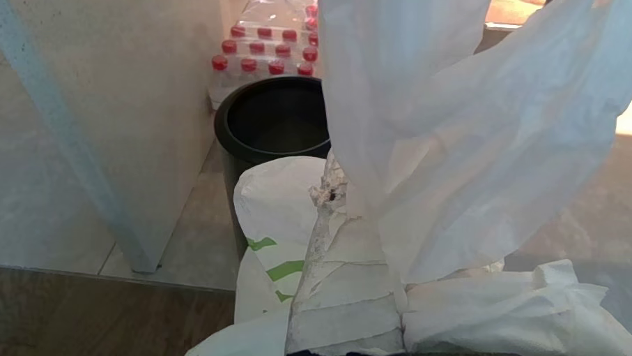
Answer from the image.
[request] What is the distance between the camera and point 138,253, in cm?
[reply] 80.0 cm.
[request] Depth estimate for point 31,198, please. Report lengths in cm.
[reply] 97.9 cm.
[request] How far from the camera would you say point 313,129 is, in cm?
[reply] 75.8 cm.
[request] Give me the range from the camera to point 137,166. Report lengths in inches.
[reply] 29.6 in.
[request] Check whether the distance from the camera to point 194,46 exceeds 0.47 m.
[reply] Yes.
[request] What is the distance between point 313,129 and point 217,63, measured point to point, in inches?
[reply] 12.5 in.
